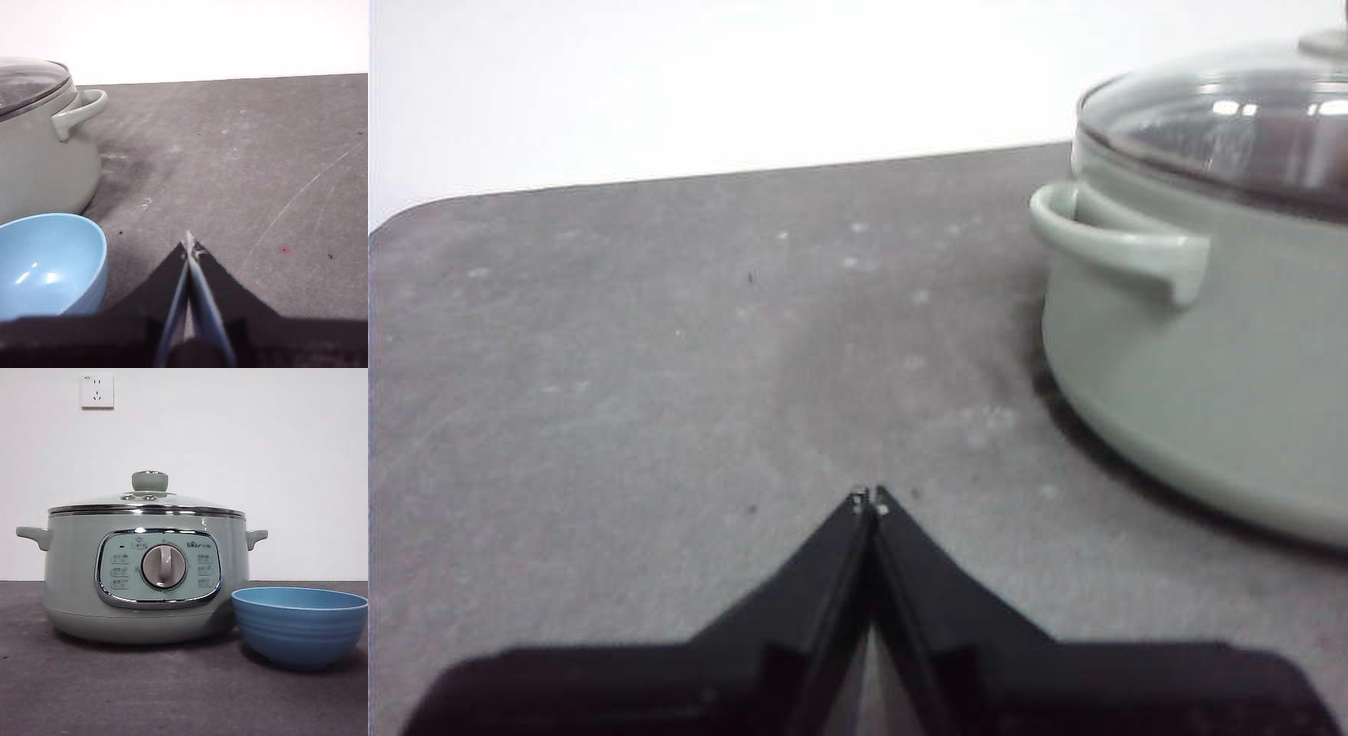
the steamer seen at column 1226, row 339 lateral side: right
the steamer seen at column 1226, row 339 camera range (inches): 9.4
